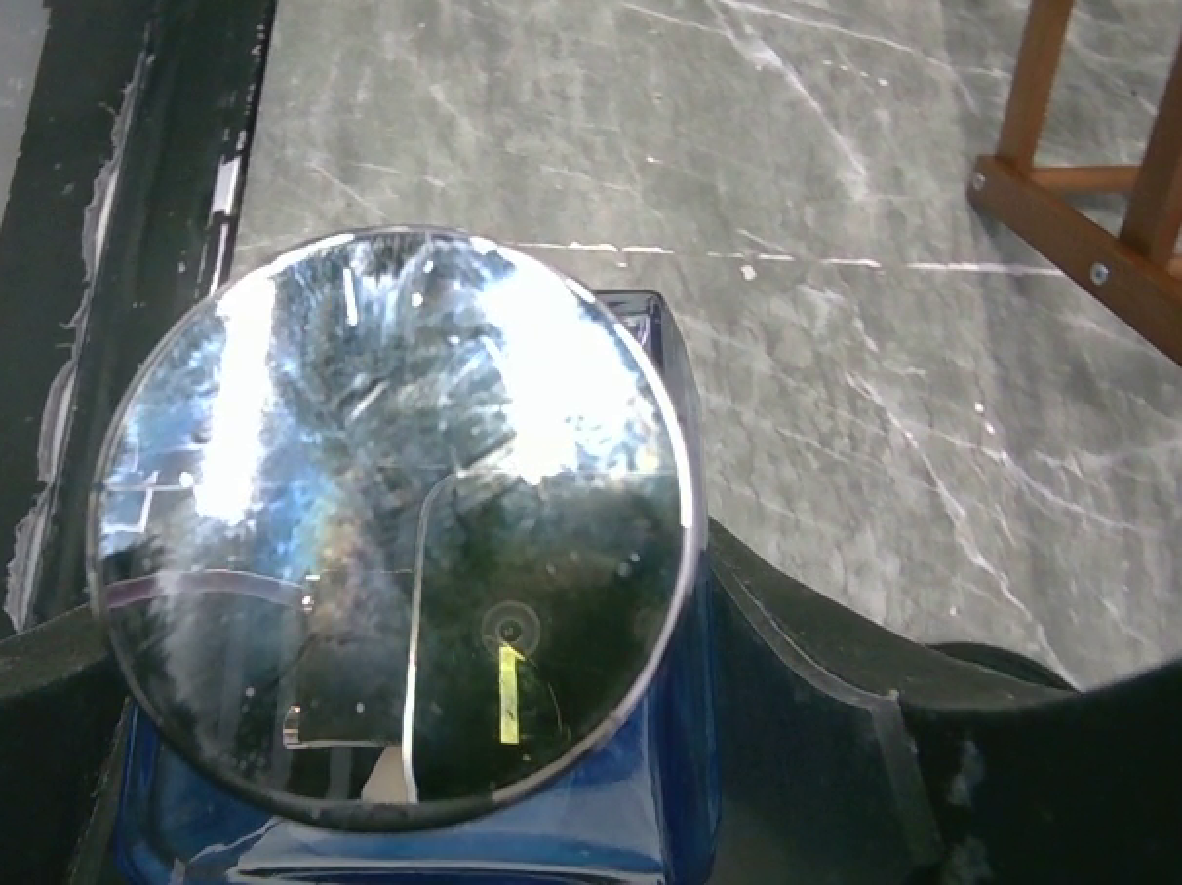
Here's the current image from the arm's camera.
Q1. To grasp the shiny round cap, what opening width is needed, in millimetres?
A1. 57 mm

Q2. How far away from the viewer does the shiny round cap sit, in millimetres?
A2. 76 mm

